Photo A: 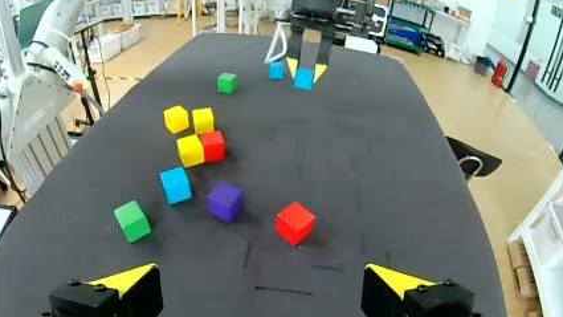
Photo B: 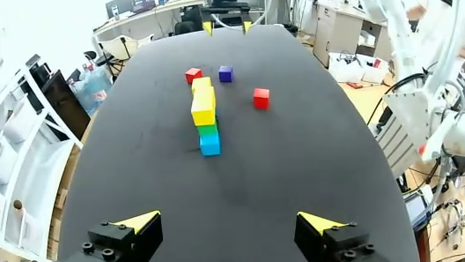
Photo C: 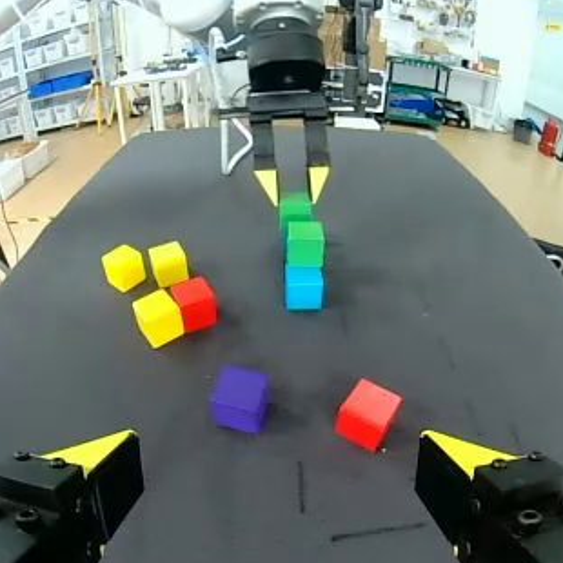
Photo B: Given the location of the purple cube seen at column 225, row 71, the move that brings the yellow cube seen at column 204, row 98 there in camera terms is 3.1 centimeters right, 10.8 centimeters up and 14.9 centimeters forward.
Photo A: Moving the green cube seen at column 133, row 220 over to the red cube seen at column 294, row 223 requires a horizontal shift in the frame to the right.
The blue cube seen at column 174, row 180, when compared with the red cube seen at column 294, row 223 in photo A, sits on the left.
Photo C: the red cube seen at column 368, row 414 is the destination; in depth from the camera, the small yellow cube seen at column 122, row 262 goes closer
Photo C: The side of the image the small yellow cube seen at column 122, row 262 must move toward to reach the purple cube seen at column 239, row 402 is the right.
